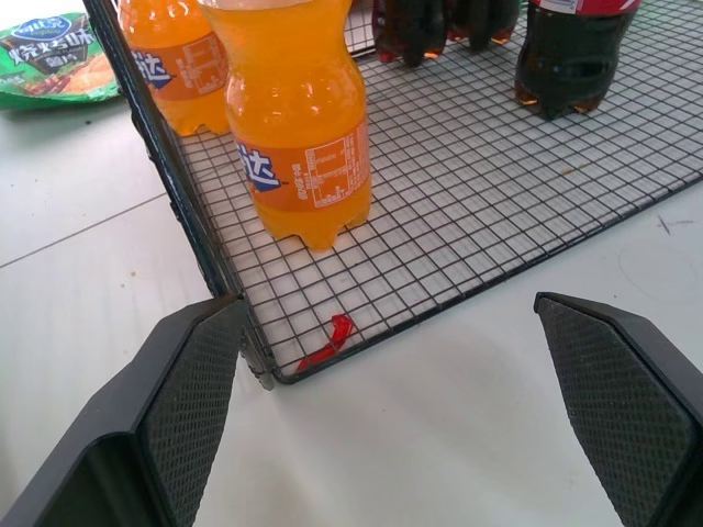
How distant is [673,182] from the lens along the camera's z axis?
237 millimetres

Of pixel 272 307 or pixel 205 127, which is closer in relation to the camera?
pixel 272 307

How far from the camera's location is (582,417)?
3.35 inches

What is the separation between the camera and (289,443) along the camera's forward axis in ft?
0.55

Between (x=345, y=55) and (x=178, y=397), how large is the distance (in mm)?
155

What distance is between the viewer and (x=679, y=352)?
69mm

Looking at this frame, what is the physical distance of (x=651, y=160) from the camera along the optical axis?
251 millimetres

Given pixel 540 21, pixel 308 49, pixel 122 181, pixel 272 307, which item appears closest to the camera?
pixel 308 49

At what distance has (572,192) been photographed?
0.788ft

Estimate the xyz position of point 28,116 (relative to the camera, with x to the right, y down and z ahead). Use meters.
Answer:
(-0.270, -0.124, 0.358)

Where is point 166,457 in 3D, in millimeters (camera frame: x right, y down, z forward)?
(-27, 28, 63)

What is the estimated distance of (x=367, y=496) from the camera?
5.90 inches

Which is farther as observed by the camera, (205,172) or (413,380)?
(205,172)

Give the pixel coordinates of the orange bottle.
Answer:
[298,132]

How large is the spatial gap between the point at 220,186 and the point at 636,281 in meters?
0.23

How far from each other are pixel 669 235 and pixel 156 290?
0.26m

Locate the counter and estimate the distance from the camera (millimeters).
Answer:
[461,440], 159 millimeters

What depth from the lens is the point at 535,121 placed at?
28.8 cm

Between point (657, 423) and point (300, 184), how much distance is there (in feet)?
0.53
